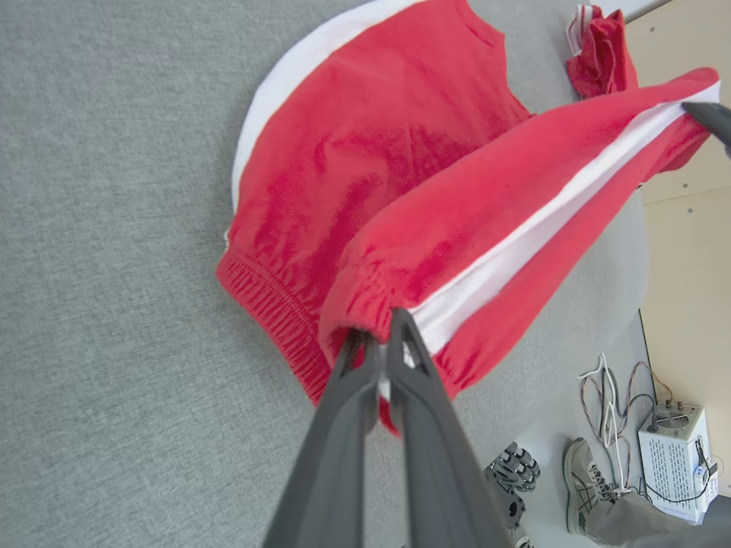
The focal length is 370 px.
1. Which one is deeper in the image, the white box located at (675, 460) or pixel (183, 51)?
the white box located at (675, 460)
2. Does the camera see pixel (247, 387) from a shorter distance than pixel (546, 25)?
yes
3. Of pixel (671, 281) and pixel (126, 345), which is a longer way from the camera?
pixel (671, 281)
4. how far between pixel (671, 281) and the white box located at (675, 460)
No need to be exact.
56 centimeters
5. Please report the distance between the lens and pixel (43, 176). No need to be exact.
14 centimeters
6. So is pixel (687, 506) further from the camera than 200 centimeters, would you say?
no
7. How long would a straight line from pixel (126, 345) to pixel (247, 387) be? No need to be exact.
5 centimeters
